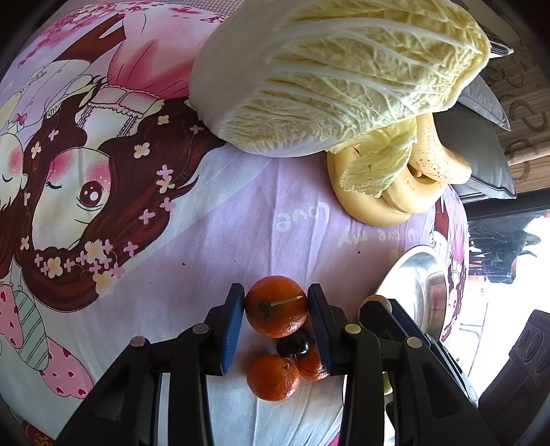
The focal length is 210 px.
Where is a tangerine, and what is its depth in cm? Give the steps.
Pixel: (275, 302)
Endpoints: (246, 314), (306, 298)
Size in pixels = sqrt((306 - 246)^2 + (314 - 298)^2) = 62 px
True size: about 3.5 cm
Distance = focal length * true size / size in pixels = 210 * 3.5 / 62 = 11.9 cm
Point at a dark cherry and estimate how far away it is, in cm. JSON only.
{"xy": [295, 344], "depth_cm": 14.5}
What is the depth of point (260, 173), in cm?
16.0
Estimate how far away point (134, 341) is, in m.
0.065
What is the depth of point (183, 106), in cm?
13.7
